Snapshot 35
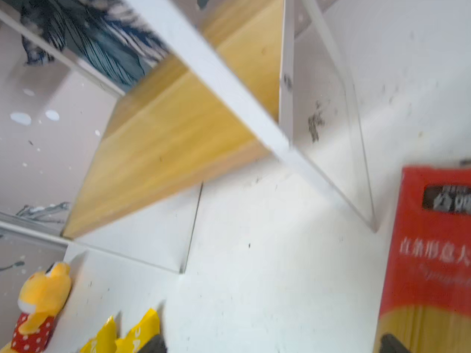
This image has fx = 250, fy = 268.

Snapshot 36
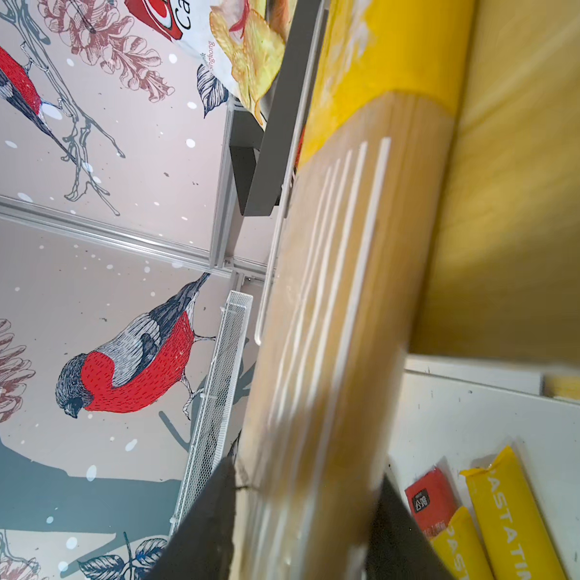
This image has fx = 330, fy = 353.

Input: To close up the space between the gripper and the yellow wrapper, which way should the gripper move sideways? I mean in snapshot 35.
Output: Left.
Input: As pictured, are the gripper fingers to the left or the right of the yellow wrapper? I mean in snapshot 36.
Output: Left.
